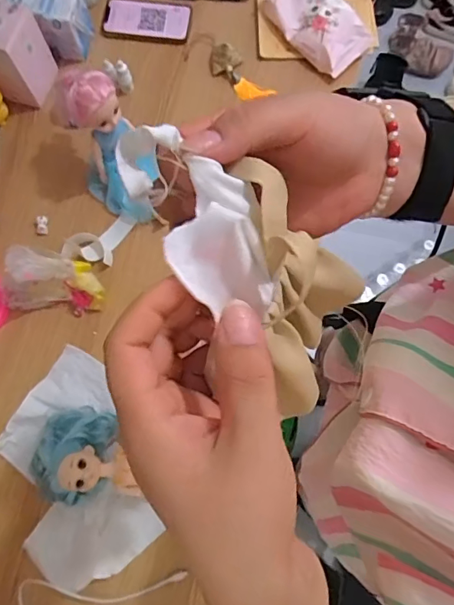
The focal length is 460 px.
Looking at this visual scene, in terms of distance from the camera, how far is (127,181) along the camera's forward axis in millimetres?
212

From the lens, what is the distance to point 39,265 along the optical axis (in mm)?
606

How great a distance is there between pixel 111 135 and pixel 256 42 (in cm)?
33.5

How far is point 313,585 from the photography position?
0.200 meters

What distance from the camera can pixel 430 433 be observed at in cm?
25.4

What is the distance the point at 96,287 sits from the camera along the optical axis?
0.648 meters

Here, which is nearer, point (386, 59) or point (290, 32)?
point (290, 32)

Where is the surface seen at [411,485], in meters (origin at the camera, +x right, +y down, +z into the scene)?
(0.097, 0.097, 0.240)

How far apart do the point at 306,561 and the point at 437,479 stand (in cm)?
8.3

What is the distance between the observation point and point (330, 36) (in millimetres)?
768

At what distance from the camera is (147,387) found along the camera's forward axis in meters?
0.187

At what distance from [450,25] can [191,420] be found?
200.4cm

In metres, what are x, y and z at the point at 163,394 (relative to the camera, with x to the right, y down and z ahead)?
(-0.026, 0.038, 0.188)

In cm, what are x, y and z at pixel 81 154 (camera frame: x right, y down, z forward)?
(-23.8, -24.0, 75.9)

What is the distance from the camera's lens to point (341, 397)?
0.420 m

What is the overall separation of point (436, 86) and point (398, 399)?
1.729m

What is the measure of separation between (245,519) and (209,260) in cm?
10.6

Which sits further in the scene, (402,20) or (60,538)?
(402,20)

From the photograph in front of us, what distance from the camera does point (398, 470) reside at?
9.83 inches

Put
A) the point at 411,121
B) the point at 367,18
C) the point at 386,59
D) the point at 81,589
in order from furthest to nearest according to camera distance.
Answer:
the point at 386,59 > the point at 367,18 > the point at 81,589 > the point at 411,121

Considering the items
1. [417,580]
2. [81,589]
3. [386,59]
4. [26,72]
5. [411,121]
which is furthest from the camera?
[386,59]

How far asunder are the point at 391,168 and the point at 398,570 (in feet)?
0.704

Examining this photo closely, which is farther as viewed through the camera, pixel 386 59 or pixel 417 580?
pixel 386 59
